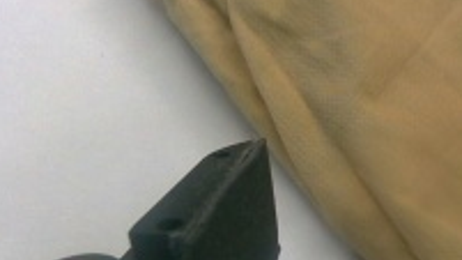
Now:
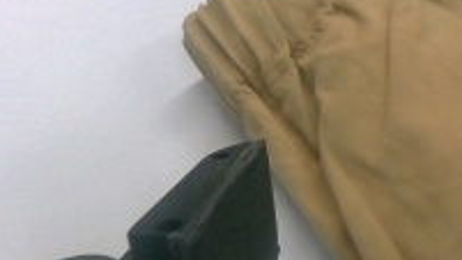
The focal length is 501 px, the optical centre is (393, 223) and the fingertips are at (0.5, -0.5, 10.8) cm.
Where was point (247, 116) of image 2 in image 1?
out of view
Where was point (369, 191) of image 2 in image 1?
[277, 48]
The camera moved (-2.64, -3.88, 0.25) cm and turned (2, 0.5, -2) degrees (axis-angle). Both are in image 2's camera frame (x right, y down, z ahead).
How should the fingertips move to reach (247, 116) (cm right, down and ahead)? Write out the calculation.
Match in image 1: out of view, so can't triangulate
Depth ≈ 16.3 cm
Right of the camera = (x − centre x) × depth / focal length = (247 − 393) × 16.3 / 501 = -4.8 cm
Down from the camera = (y − centre y) × depth / focal length = (116 − 223) × 16.3 / 501 = -3.5 cm
From the fingertips = (right, down, depth) − fingertips = (-4.8, -3.5, 16.3) − (0.5, -0.5, 10.8) = (-5.3, -3.0, 5.5) cm
Between the fingers? no
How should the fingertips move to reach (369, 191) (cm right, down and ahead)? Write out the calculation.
Match in image 1: (277, 48)
Lens distortion: small
Without the rotation = (277, 48) rotated by (-2, -0.5, 2) degrees = (280, 63)
Shift in y = 63 − 191 = -128 px
Pixels from centre = 63 − 223 = -160 px
Depth = (focal length × move down − pixels from centre × move ahead) / shift = (501 × (-3.88) − (-160) × 0.25) / (-128) = (-1943.88 − (-40)) / (-128) = -1903.88 / (-128) = 14.9 cm
Right of the camera = (x − centre x) × depth / focal length = (369 − 393) × 14.9 / 501 = -0.7 cm
Down from the camera = (y − centre y) × depth / focal length = (191 − 223) × 14.9 / 501 = -1.0 cm
From the fingertips = (right, down, depth) − fingertips = (-0.7, -1.0, 14.9) − (0.5, -0.5, 10.8) = (-1.2, -0.5, 4.1) cm
Between the fingers? no
